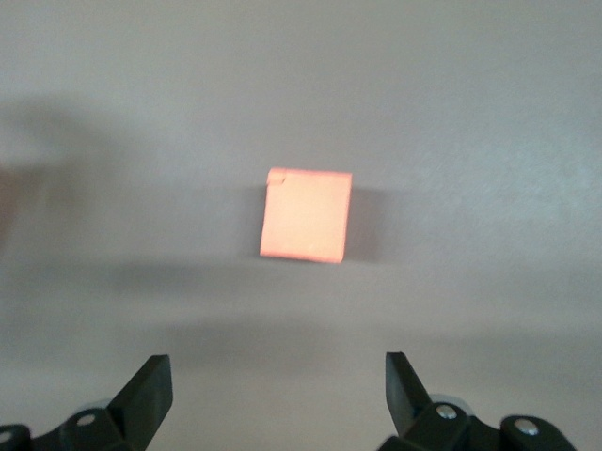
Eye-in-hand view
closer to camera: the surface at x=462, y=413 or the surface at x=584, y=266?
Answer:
The surface at x=462, y=413
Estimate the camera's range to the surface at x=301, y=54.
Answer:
Approx. 12.7in
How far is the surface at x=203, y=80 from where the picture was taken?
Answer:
Approx. 13.2in
